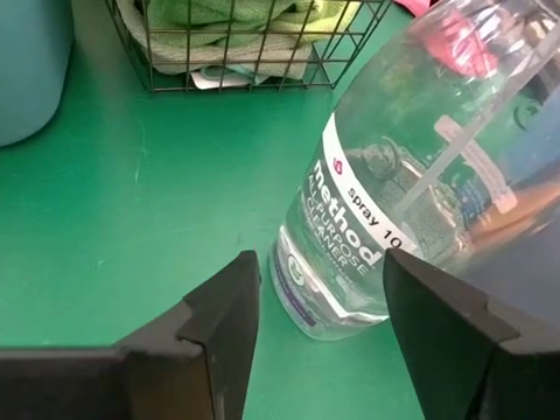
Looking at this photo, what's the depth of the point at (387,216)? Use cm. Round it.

12 cm

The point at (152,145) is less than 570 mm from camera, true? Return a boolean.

true

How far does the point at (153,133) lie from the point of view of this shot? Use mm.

278 mm

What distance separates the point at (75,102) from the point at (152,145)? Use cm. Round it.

7 cm

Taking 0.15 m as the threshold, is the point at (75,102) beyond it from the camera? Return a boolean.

true

